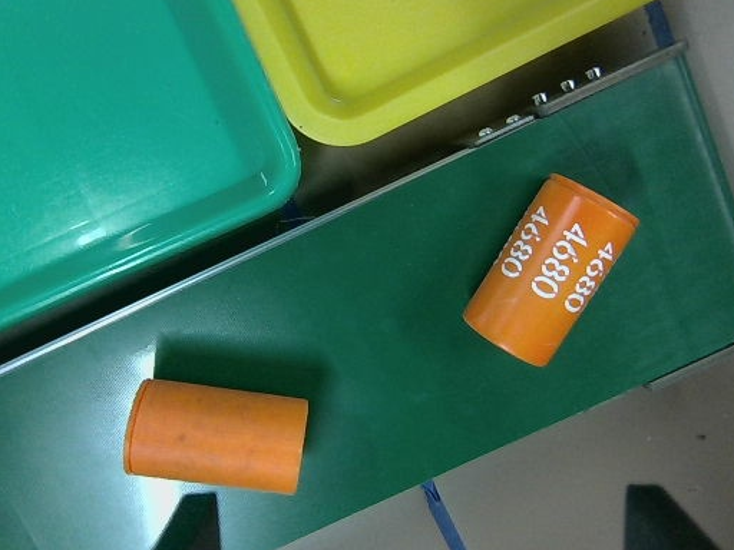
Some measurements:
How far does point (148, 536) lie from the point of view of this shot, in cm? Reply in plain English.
The estimated depth of point (148, 536) from the camera is 35.6 cm.
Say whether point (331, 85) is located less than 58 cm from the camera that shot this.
yes
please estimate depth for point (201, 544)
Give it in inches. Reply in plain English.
The depth of point (201, 544) is 5.2 in.
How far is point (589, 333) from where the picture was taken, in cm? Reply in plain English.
The distance between the lens and point (589, 333) is 34.2 cm.
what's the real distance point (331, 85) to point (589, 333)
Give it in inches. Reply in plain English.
The actual distance between point (331, 85) and point (589, 333) is close to 7.6 in.
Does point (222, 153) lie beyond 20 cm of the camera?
yes
